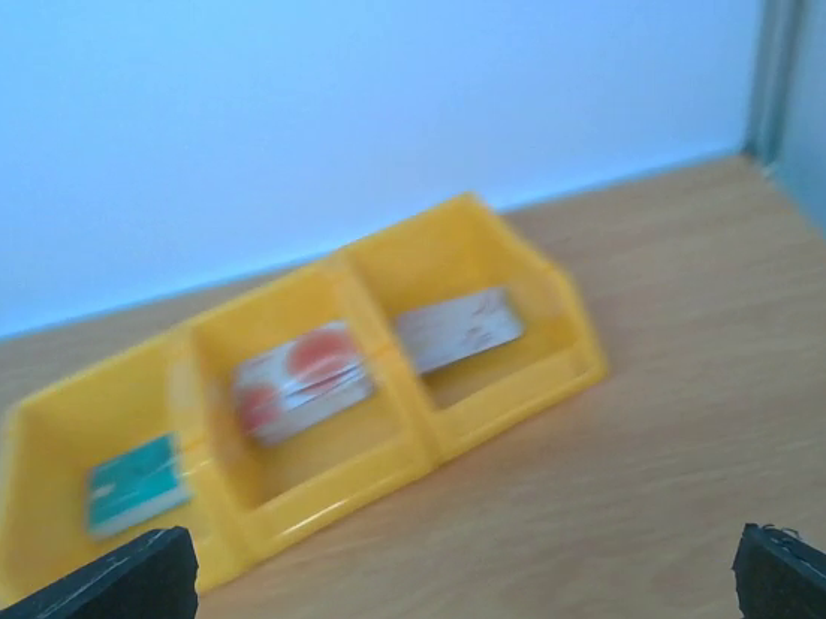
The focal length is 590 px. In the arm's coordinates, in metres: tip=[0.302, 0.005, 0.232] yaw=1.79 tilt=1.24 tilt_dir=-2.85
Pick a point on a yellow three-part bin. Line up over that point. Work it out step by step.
Yellow three-part bin: pixel (412, 277)
Spot straight below the gripper: below the image
Gap right in the image ≈ -0.079 m
Gap up in the image ≈ 0.325 m
Image right, in the arm's axes = (cos(yaw), sin(yaw)) = (cos(1.79), sin(1.79)) = (-0.217, 0.976)
Image up, in the arm's axes = (-sin(yaw), cos(yaw)) = (-0.976, -0.217)
Move = gap right × image right + gap up × image up = -0.079 × (-0.217, 0.976) + 0.325 × (-0.976, -0.217) = (-0.300, -0.148) m
Target = tip + move = (0.302, 0.005) + (-0.300, -0.148) = (0.002, -0.143) m
Length of the move = √((-0.300)² + (-0.148)²) = 0.335 m
Lined up already (within 0.02 m)? 0.335 ≥ 0.02, so no
